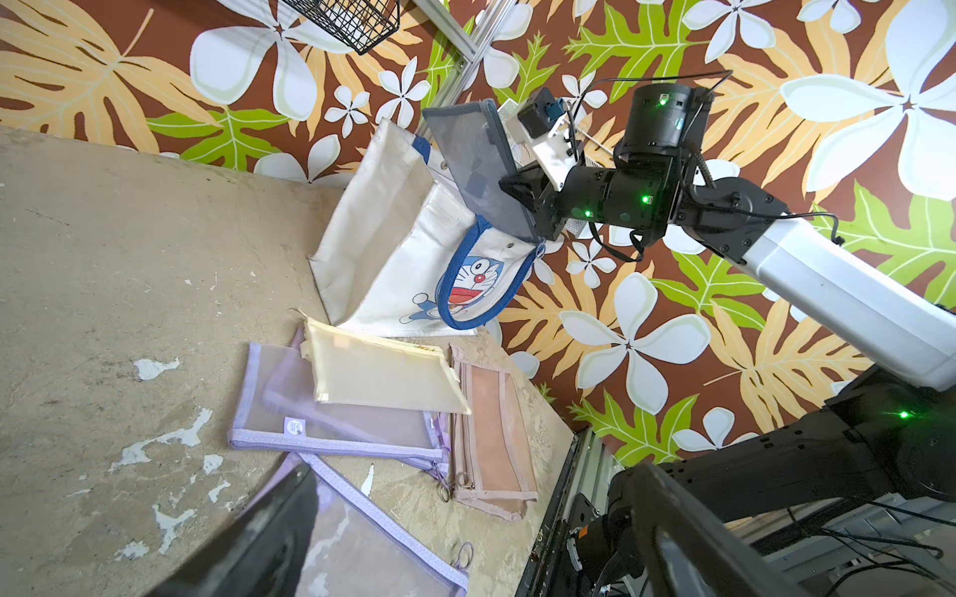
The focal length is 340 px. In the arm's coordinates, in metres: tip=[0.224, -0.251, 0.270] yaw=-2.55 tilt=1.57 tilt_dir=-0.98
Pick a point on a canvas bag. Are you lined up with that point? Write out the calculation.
Canvas bag: at (383, 248)
Where the gripper would land if lowered vertically: below the picture
Offset right in the picture ≈ -0.059 m
Offset up in the picture ≈ 0.350 m
Picture right, in the arm's axes = (cos(yaw), sin(yaw)) = (cos(-2.55), sin(-2.55)) = (-0.830, -0.558)
Picture up, in the arm's axes = (-sin(yaw), cos(yaw)) = (0.558, -0.830)
Move = offset right × picture right + offset up × picture up = -0.059 × (-0.830, -0.558) + 0.350 × (0.558, -0.830) = (0.244, -0.258) m
Target = tip + move = (0.224, -0.251) + (0.244, -0.258) = (0.468, -0.509) m
Length of the move = √(0.244² + (-0.258)²) = 0.355 m
Lined up (within 0.02 m)? 0.355 ≥ 0.02, so no
